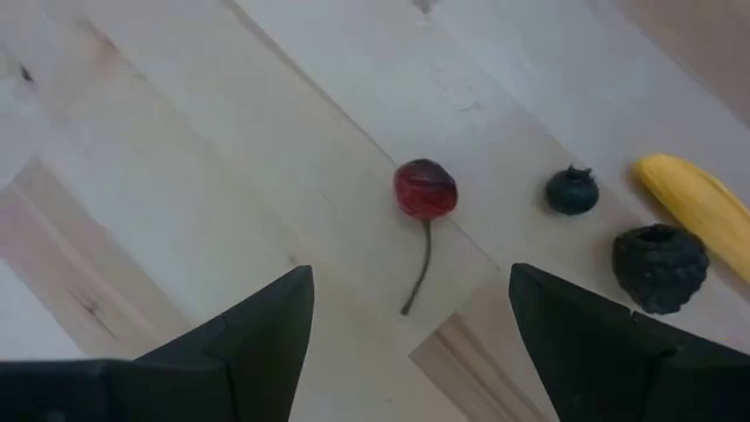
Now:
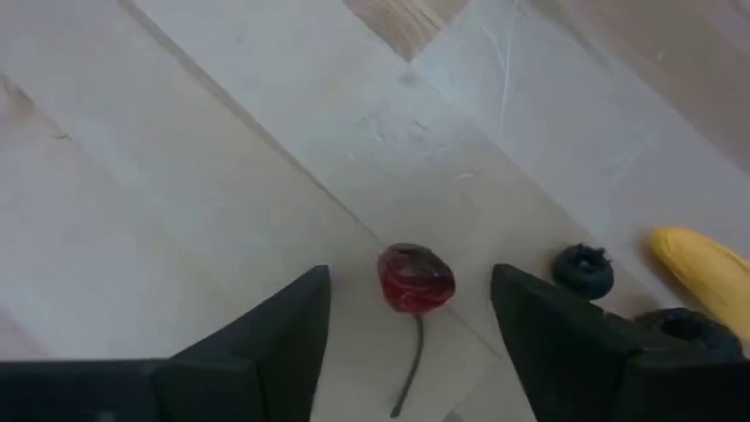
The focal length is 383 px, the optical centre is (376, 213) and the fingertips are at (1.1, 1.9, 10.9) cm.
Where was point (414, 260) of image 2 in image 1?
[425, 169]
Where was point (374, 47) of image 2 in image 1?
[398, 3]
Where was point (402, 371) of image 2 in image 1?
[412, 272]
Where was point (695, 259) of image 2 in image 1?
[673, 181]
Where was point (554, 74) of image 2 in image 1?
[558, 24]
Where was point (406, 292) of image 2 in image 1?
[417, 194]
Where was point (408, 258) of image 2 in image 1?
[420, 167]
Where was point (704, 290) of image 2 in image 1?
[681, 208]
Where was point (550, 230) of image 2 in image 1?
[545, 158]
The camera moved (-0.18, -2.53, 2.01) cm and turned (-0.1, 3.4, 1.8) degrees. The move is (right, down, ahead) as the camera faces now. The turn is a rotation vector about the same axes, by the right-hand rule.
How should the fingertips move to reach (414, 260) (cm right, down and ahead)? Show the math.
Same point in image 1: (425, 169)
Lens distortion: small
With the camera's turn undone = (425, 169) rotated by (0.1, -3.4, -1.8) degrees = (401, 167)
Disparity in y = 167 - 260 = -93 px
Pixels from centre = 167 - 213 = -46 px
Depth = (focal length × move down - pixels from centre × move ahead) / disparity = (383 × (-2.53) - (-46) × 2.01) / (-93) = (-968.99 - (-92.46)) / (-93) = -876.53 / (-93) = 9.4 cm
Right of the camera = (x - centre x) × depth / focal length = (414 - 376) × 9.4 / 383 = 0.9 cm
Down from the camera = (y - centre y) × depth / focal length = (260 - 213) × 9.4 / 383 = 1.2 cm
Offset = (right, down, depth) - fingertips = (0.9, 1.2, 9.4) - (1.1, 1.9, 10.9) = (-0.2, -0.7, -1.5) cm
Between the fingers? maybe
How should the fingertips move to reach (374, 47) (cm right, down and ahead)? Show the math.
Same point in image 1: (398, 3)
Lens distortion: small
With the camera's turn undone = (398, 3) rotated by (0.1, -3.4, -1.8) degrees = (369, 2)
Disparity in y = 2 - 47 = -45 px
Pixels from centre = 2 - 213 = -211 px
Depth = (focal length × move down - pixels from centre × move ahead) / disparity = (383 × (-2.53) - (-211) × 2.01) / (-45) = (-968.99 - (-424.11)) / (-45) = -544.88 / (-45) = 12.1 cm
Right of the camera = (x - centre x) × depth / focal length = (374 - 376) × 12.1 / 383 = -0.1 cm
Down from the camera = (y - centre y) × depth / focal length = (47 - 213) × 12.1 / 383 = -5.2 cm
Offset = (right, down, depth) - fingertips = (-0.1, -5.2, 12.1) - (1.1, 1.9, 10.9) = (-1.2, -7.1, 1.2) cm
Between the fingers? no
